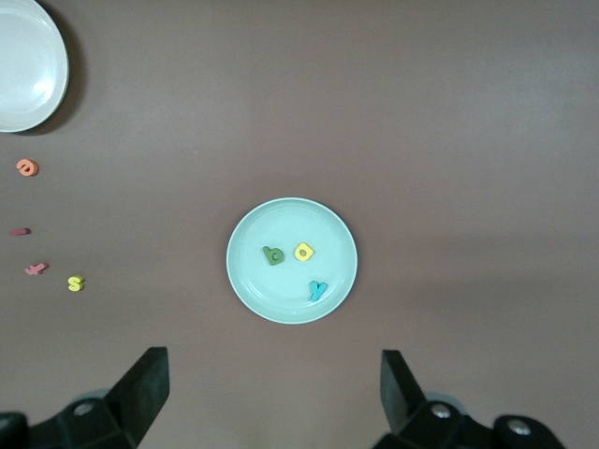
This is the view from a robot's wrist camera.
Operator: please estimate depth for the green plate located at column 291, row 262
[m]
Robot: About 0.569 m
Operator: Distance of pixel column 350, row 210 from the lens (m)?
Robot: About 0.558 m
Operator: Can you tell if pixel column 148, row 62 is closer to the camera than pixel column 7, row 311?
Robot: Yep
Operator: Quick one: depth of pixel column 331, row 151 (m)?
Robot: About 0.543 m
